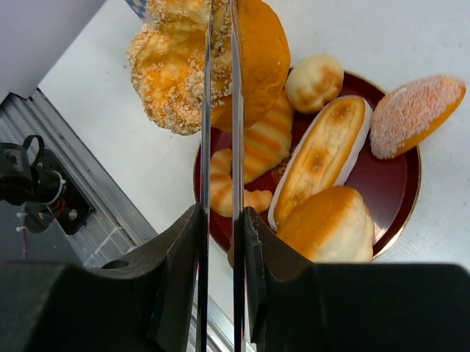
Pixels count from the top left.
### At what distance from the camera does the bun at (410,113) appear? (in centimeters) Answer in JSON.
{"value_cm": 30.4}

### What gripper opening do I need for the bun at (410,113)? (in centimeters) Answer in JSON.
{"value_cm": 6.3}

